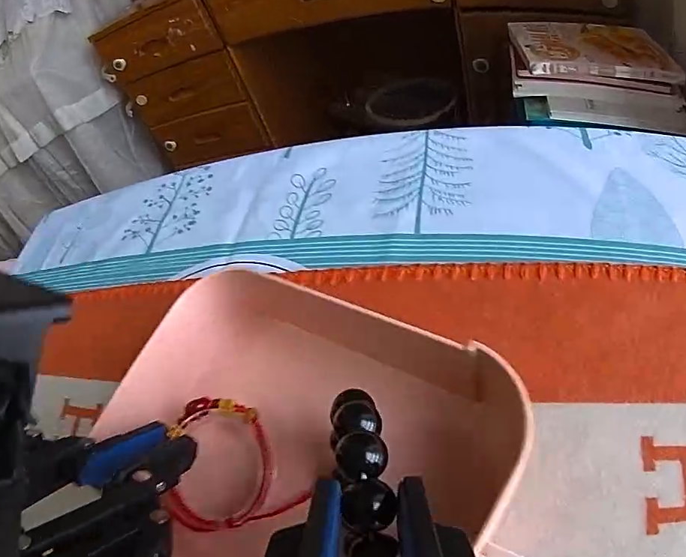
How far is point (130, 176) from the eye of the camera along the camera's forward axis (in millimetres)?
1244

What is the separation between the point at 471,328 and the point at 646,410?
93mm

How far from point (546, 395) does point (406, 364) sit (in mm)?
65

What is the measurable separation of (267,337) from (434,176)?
15.1 cm

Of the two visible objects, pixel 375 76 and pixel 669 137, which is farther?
pixel 375 76

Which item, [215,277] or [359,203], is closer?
[215,277]

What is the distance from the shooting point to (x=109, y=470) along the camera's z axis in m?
0.169

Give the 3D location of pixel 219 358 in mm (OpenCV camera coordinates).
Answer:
(-66, 41, 236)

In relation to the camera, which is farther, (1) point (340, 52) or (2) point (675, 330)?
(1) point (340, 52)

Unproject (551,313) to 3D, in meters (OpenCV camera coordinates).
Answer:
(0.101, 0.014, 0.208)

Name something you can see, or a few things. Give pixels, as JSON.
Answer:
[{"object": "black bead bracelet", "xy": [366, 455]}]

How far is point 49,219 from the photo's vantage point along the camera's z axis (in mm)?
455

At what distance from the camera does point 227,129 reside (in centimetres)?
112.6

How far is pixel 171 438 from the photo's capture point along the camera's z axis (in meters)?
0.202

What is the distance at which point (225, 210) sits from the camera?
1.100 feet

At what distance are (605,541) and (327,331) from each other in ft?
0.508

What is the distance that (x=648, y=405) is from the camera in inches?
6.53

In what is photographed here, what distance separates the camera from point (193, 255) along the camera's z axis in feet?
1.033
